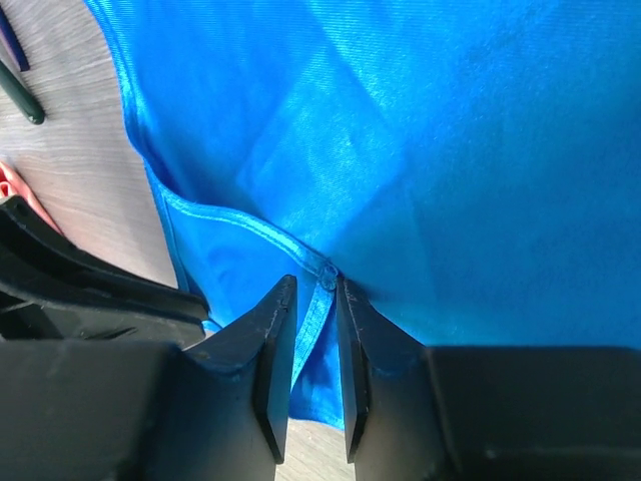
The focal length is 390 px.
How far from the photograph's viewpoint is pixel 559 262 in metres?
0.095

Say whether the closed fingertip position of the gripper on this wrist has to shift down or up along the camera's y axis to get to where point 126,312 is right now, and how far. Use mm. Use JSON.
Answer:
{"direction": "down", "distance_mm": 19}

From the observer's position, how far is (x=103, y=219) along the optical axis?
311mm

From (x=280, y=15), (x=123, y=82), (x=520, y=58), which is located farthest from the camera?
(x=123, y=82)

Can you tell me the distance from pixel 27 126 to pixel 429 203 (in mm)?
368

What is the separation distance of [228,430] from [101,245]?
0.341m

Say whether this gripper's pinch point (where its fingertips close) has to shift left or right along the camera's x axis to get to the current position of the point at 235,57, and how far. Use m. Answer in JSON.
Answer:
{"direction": "left", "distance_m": 0.027}

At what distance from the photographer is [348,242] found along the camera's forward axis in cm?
13.9

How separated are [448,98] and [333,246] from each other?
67mm

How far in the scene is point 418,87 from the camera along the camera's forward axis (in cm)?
9.9

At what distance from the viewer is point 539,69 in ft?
0.265

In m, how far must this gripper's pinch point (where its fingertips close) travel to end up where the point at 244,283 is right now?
0.057

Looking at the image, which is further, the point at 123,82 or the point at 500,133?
the point at 123,82

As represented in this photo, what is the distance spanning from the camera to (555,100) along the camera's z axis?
8.1cm

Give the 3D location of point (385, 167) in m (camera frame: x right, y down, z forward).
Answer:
(0.019, -0.021, 0.116)

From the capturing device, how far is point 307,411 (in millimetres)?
192

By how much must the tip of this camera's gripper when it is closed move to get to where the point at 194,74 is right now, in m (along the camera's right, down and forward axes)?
(-0.047, -0.082, 0.002)

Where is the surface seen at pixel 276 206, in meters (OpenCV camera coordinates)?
(-0.018, -0.013, 0.155)

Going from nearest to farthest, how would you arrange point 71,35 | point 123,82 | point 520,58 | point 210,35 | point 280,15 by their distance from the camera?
point 520,58
point 280,15
point 210,35
point 123,82
point 71,35

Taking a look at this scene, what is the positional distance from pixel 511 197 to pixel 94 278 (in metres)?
0.211

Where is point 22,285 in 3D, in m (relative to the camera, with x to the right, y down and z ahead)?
(-0.136, 0.020, 0.176)

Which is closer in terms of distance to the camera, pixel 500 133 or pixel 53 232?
pixel 500 133

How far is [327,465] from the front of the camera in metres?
0.245

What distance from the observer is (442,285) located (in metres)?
0.121

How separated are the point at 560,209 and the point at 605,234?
0.41 inches
